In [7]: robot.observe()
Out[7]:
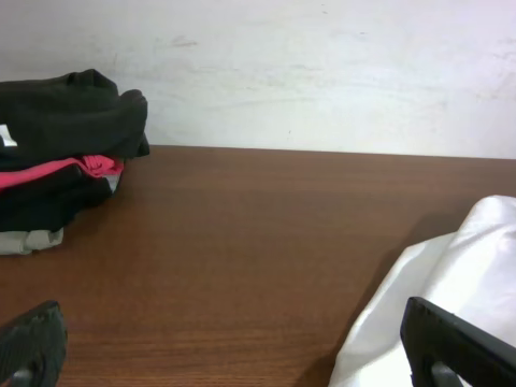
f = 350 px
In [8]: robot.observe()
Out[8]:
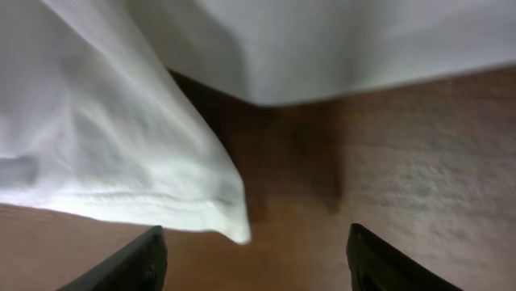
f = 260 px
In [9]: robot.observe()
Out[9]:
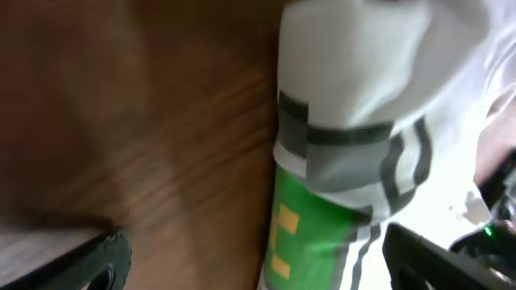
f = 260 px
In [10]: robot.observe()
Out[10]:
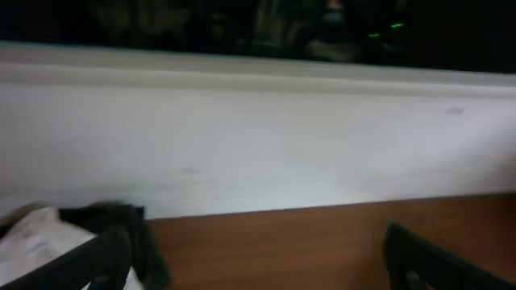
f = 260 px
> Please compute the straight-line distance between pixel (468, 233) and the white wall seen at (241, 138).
716 mm
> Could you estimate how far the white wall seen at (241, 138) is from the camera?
484 mm
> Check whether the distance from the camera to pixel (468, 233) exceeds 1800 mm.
no
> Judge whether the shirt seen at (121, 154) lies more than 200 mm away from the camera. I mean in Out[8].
no
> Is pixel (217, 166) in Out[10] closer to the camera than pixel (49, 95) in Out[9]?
no
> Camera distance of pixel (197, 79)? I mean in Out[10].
388 mm
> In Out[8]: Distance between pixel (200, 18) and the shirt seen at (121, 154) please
62 mm
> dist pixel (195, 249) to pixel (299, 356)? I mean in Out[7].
156 mm
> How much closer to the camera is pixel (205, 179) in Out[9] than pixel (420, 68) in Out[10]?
405 mm
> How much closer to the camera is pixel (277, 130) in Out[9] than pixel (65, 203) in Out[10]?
396 mm
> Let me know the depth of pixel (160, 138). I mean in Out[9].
95 mm
